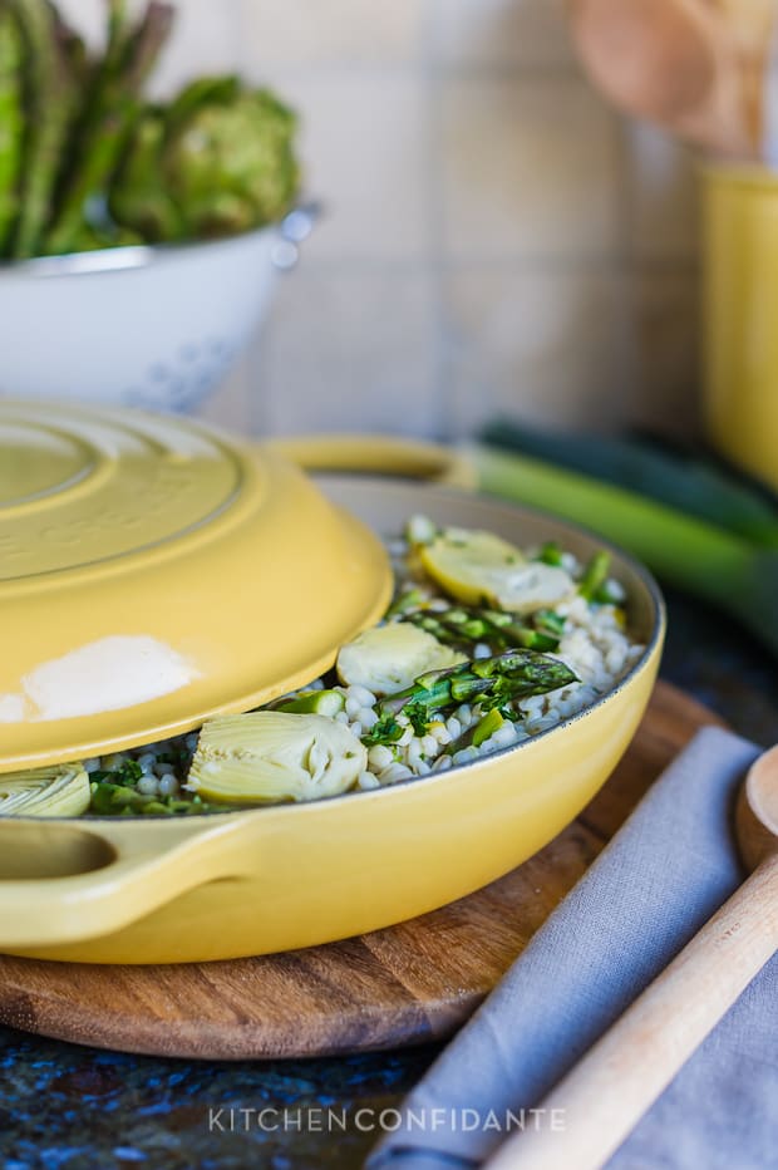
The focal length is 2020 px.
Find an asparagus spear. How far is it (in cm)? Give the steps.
Location: (468, 688)
Edges: (363, 738), (564, 663)
Apparent size = √((564 − 363)² + (738 − 663)²) = 215 px
Real size ≈ 6.7 cm
Depth = focal length × real size / apparent size = 2020 × 6.7 / 215 = 62.9 cm
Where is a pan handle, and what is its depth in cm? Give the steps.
Location: (380, 457)
Edges: (270, 445), (473, 470)
Apparent size = √((473 − 270)² + (470 − 445)²) = 205 px
Real size ≈ 9.3 cm
Depth = focal length × real size / apparent size = 2020 × 9.3 / 205 = 91.6 cm
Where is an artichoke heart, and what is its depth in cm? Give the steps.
Location: (275, 758)
Edges: (192, 761), (367, 755)
Apparent size = √((367 − 192)² + (761 − 755)²) = 175 px
Real size ≈ 5.0 cm
Depth = focal length × real size / apparent size = 2020 × 5.0 / 175 = 57.7 cm
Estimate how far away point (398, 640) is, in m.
0.65
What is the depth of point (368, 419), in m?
1.12
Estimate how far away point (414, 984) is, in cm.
59.4
